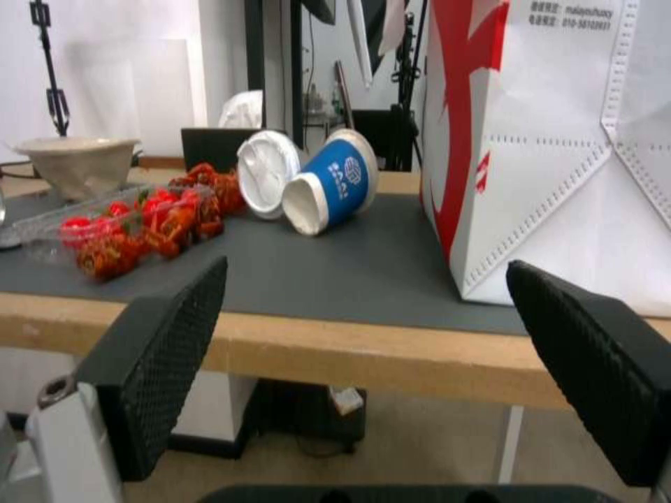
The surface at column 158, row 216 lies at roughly 364 mm from the camera.
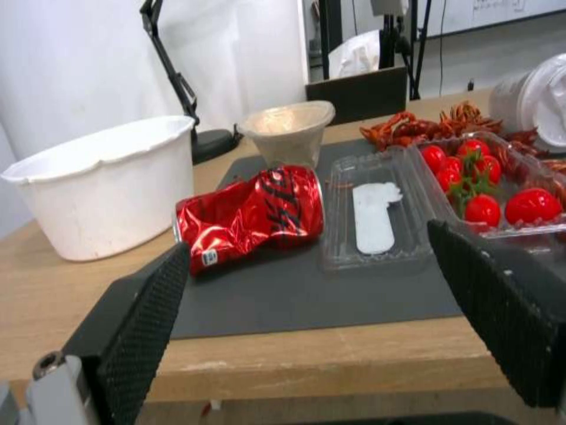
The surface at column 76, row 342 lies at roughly 72 mm from the camera.
